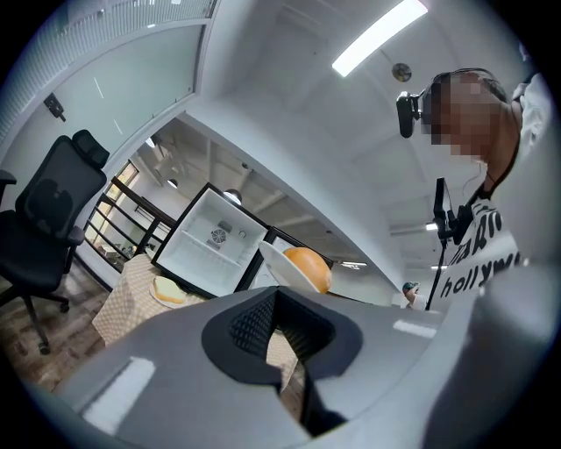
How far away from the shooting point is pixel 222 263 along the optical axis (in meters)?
0.76

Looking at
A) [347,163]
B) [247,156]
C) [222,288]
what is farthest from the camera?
[347,163]

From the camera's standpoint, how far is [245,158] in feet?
5.32

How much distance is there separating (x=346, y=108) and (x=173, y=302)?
10.081 ft

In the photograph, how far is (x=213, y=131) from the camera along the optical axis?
137.5 cm

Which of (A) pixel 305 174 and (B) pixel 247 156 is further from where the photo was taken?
(A) pixel 305 174

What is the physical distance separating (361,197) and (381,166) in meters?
0.83

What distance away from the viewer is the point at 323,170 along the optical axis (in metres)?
2.22

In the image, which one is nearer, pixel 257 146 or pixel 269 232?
pixel 269 232

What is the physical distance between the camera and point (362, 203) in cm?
272.0

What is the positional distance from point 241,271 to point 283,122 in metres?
2.40

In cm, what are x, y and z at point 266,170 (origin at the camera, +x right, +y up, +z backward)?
(-17.4, 71.4, -169.1)

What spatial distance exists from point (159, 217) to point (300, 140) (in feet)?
7.50

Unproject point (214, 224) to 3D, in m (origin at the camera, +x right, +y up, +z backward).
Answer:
(-0.395, -0.006, -0.762)

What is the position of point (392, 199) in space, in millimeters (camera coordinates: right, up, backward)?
(2844, 615, -2708)

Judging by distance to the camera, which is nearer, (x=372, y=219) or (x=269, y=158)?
(x=269, y=158)

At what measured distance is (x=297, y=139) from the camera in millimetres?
2036

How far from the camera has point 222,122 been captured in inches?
56.56

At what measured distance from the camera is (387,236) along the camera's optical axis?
10.640 ft

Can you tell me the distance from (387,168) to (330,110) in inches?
65.84

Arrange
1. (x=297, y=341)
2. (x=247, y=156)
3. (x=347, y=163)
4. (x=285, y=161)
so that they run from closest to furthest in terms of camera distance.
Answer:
1. (x=297, y=341)
2. (x=247, y=156)
3. (x=285, y=161)
4. (x=347, y=163)

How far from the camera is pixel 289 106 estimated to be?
6.548ft

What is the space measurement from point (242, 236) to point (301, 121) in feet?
8.27
